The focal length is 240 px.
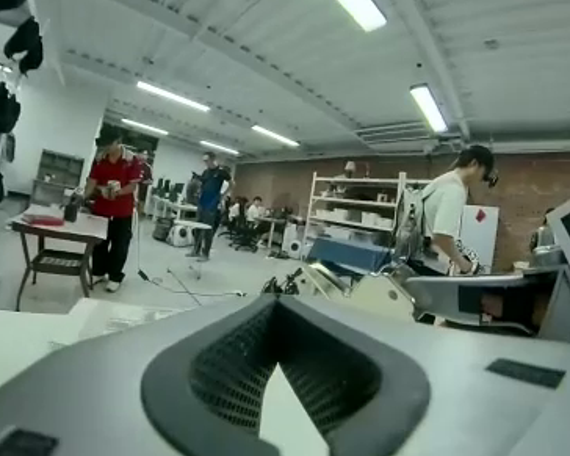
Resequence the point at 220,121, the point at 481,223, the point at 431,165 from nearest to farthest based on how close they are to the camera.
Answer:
the point at 481,223 → the point at 431,165 → the point at 220,121

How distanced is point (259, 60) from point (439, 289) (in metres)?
3.209

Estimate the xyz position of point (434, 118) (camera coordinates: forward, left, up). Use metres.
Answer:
(2.580, -1.975, 1.346)

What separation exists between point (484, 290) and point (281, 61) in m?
3.237

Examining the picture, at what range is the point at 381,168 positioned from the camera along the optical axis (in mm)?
4549

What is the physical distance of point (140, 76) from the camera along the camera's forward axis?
10.330 feet

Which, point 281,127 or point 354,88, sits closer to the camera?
point 354,88

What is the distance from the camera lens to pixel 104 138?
163.8cm

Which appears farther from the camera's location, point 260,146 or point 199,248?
point 260,146

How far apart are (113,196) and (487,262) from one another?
447.5 centimetres

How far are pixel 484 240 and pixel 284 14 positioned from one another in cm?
384.2

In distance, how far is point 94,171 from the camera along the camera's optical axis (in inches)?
70.29

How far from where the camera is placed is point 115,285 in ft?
6.535

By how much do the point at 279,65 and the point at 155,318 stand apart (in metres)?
3.170

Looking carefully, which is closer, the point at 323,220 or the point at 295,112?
the point at 295,112

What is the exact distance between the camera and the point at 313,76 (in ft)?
9.100

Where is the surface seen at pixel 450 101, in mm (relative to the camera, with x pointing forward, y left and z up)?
(2359, -2112, 1495)

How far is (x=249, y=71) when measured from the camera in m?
2.540

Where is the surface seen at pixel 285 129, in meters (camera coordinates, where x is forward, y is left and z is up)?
(4.891, -0.026, 2.161)

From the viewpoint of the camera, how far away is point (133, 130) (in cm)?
414.2

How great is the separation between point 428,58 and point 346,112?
2.091m

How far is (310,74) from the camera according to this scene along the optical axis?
275.8 centimetres

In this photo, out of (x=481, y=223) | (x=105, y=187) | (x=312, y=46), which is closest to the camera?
(x=105, y=187)
